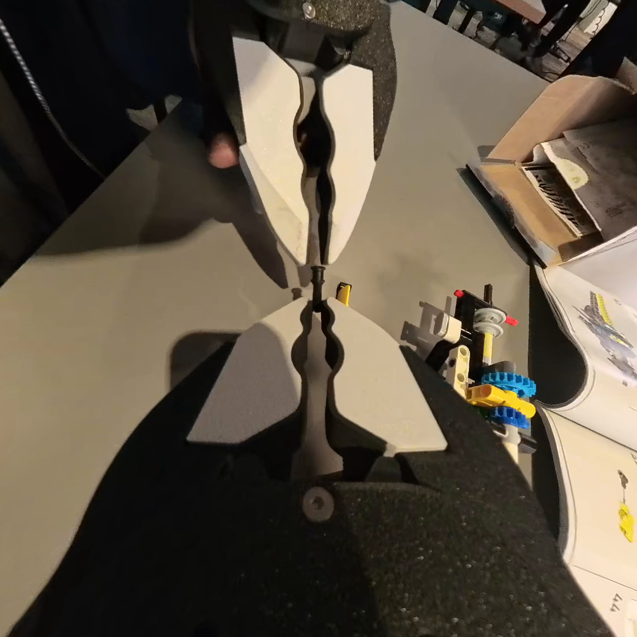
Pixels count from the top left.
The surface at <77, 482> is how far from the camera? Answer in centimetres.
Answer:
11.6 cm.
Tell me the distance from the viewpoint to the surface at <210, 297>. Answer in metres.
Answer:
Around 0.164 m.
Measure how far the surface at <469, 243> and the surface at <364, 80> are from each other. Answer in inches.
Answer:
Looks like 7.0 in.
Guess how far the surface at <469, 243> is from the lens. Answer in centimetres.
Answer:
Its depth is about 25.1 cm.
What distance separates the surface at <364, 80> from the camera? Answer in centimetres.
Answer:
It's roughly 12.8 cm from the lens.
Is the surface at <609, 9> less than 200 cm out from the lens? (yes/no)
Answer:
No.
